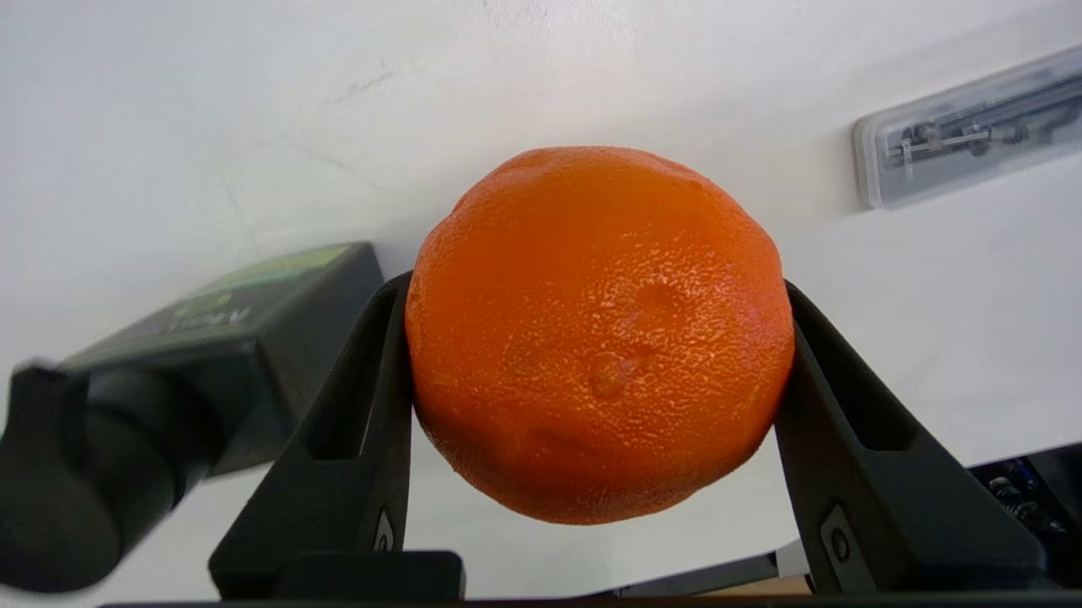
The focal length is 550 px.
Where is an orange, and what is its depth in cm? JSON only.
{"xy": [598, 317], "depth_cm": 8.0}
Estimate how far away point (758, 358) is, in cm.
8.6
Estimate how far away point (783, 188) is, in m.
0.22
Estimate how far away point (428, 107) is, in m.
0.20
